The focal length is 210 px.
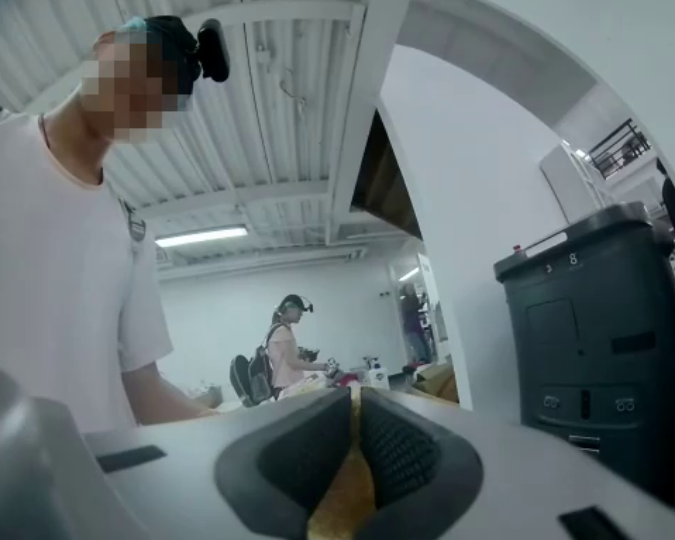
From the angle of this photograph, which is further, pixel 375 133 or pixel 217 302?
pixel 217 302

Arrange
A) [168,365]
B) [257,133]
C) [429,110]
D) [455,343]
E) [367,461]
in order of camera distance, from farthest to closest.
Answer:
[168,365]
[257,133]
[429,110]
[455,343]
[367,461]

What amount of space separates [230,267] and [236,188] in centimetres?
152.3

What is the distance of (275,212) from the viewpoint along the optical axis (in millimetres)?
2660

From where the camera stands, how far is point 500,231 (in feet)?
2.95

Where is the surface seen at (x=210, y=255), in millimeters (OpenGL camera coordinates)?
(-2118, 253, -3329)

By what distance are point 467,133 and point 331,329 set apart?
118.24 inches

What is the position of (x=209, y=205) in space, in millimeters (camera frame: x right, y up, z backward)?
(-1379, 702, -2100)

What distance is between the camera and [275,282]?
345.0 cm

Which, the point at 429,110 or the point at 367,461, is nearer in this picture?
the point at 367,461

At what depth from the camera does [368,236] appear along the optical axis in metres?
3.13

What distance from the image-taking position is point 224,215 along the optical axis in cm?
248.8

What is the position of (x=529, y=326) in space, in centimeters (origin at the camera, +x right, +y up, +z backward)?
(59.0, -16.8, -49.2)

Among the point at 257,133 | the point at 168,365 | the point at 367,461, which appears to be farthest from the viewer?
the point at 168,365

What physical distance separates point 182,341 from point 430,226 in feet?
12.76

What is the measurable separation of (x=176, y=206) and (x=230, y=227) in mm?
667

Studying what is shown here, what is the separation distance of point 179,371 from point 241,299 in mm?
1596

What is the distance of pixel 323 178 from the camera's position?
224.4 cm

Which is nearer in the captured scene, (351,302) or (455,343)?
(455,343)

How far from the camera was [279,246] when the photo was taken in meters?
3.45

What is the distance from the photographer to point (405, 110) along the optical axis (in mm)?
1126

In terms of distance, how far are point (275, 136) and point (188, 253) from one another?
8.205 feet

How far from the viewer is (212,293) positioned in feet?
10.83
